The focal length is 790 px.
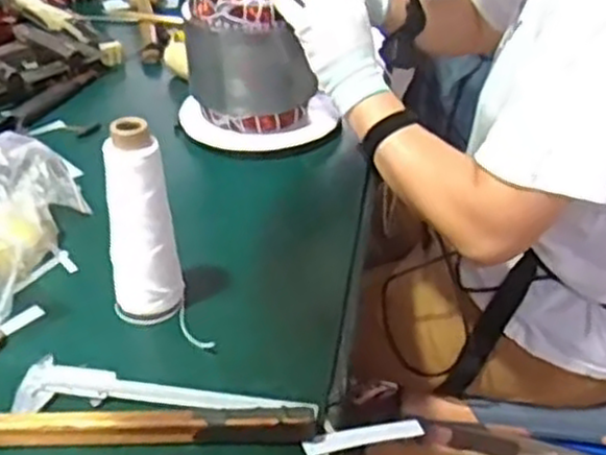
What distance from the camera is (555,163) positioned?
2.419ft

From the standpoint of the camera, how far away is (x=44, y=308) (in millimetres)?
722

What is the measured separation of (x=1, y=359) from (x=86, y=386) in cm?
8.9

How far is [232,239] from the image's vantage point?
89.2 cm

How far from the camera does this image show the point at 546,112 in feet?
2.469

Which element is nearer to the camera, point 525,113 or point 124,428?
point 124,428

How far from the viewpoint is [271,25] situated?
2.960 ft

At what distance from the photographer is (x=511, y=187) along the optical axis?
758mm

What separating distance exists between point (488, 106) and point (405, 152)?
157 millimetres

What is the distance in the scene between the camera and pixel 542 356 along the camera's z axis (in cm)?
94.8

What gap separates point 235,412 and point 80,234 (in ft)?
1.054

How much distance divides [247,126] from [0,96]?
0.340 m

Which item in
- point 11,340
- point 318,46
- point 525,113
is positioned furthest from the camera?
point 318,46

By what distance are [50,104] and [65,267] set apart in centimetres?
35.0

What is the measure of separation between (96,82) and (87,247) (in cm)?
44.4

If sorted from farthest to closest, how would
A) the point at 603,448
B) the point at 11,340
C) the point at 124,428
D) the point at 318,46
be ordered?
the point at 603,448 → the point at 318,46 → the point at 11,340 → the point at 124,428

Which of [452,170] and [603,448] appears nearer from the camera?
[452,170]

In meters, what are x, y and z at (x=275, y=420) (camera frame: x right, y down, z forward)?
(-0.020, 0.139, 0.576)

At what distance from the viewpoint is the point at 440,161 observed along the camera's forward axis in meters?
0.808

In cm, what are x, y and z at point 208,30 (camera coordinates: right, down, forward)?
(-10.9, -22.6, 91.5)

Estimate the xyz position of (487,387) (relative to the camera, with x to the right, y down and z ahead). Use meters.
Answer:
(0.237, 0.206, 1.011)

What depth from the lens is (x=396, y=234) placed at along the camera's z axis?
3.880ft

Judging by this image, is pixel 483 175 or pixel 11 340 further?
pixel 483 175
